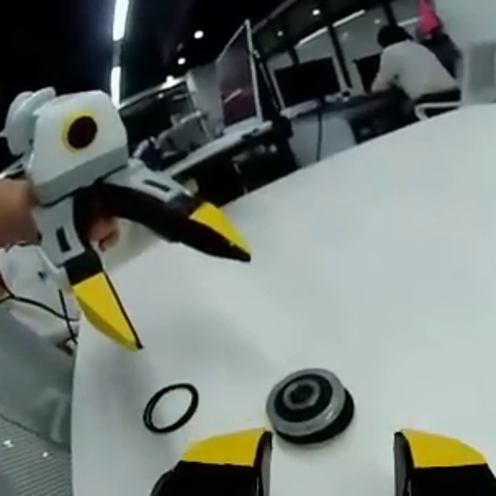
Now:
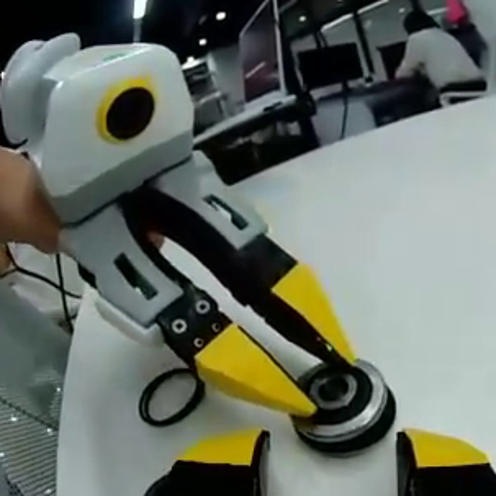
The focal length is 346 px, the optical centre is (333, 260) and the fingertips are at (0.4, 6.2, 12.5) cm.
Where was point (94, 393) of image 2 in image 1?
[100, 407]
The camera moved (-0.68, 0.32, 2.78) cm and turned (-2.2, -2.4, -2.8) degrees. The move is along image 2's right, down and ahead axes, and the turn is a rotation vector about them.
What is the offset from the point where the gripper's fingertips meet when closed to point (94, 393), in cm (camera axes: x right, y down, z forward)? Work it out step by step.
In image 1: (100, 407)
Lens distortion: too large to triangulate
Depth by eye: about 19.1 cm
Right of the camera: about -17.1 cm
Down from the camera: about 9.5 cm
From the fingertips = (right, down, depth) - fingertips = (-17.1, 9.5, 19.1) - (0.4, 6.2, 12.5) = (-17.5, 3.3, 6.6) cm
Would the fingertips close on that exact spot? no
